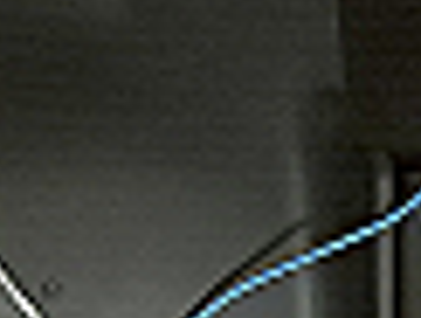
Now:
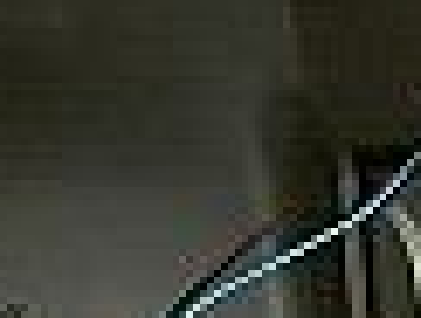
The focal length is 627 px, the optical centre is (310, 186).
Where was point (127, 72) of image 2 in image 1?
[175, 62]
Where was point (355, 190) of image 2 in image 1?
[390, 191]
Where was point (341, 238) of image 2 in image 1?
[375, 238]
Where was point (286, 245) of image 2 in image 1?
[318, 242]
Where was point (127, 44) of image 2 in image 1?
[176, 35]
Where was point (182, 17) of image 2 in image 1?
[231, 11]
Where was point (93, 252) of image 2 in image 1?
[130, 236]
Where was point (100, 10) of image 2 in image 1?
out of view
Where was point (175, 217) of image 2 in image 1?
[212, 207]
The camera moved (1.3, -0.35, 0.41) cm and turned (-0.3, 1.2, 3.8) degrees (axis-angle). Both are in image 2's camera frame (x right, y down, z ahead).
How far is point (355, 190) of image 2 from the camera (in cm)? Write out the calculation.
Match in image 1: (390, 191)
Lens distortion: small
Without the rotation = (390, 191) rotated by (0.3, -1.2, -3.8) degrees = (377, 183)
Disparity in x = 377 - 355 = 22 px
Pixels from centre = 377 - 310 = 67 px
Depth = (focal length * move right - pixels from centre * move ahead) / disparity = (627 * 1.3 - 67 * 0.41) / 22 = (815.1 - 27.47) / 22 = 787.63 / 22 = 35.8 cm
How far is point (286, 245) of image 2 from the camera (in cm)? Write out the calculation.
Match in image 1: (318, 242)
Lens distortion: small
Without the rotation = (318, 242) rotated by (0.3, -1.2, -3.8) degrees = (308, 238)
Disparity in x = 308 - 286 = 22 px
Pixels from centre = 308 - 310 = -2 px
Depth = (focal length * move right - pixels from centre * move ahead) / disparity = (627 * 1.3 - (-2) * 0.41) / 22 = (815.1 - (-0.82)) / 22 = 815.92 / 22 = 37.1 cm
